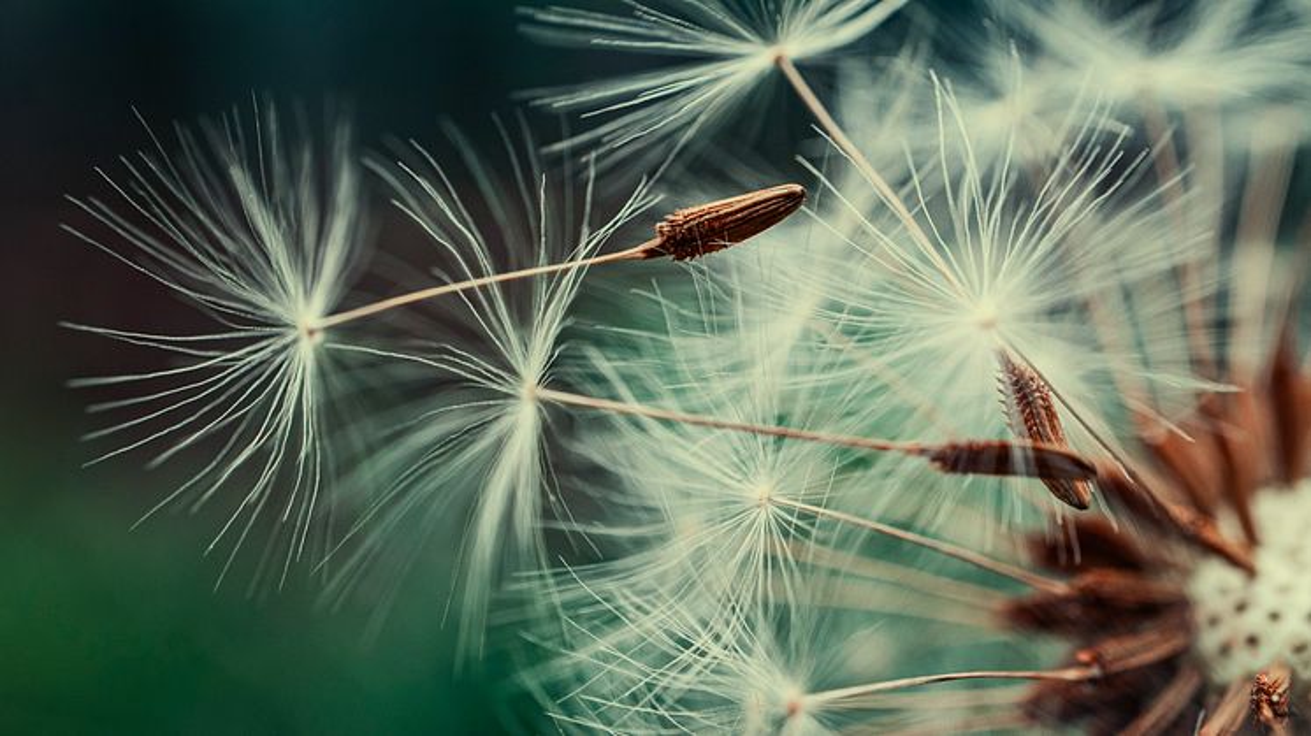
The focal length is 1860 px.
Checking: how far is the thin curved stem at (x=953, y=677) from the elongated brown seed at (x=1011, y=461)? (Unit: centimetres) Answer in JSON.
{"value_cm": 0.5}
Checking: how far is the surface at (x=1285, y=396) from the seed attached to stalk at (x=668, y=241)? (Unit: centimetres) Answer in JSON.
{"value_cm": 1.6}
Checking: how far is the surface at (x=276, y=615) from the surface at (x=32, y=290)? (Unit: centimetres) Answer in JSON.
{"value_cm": 1.3}
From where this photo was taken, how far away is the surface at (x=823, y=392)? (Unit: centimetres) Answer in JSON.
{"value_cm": 4.5}
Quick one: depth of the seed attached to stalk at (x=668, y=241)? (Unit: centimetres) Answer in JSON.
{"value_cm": 4.0}
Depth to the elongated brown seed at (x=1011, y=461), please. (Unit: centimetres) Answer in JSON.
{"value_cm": 3.9}
